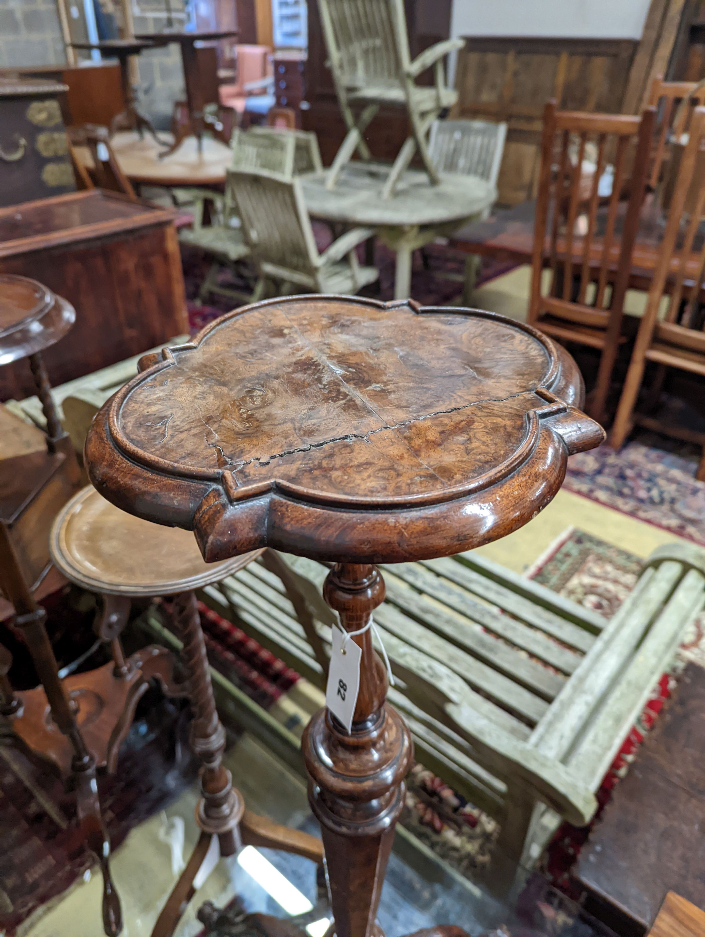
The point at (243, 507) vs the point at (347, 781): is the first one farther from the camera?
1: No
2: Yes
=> 1
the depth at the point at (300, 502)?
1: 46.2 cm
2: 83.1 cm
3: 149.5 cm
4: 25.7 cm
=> 2
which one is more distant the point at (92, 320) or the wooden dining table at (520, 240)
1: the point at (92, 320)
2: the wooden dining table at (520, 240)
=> 2
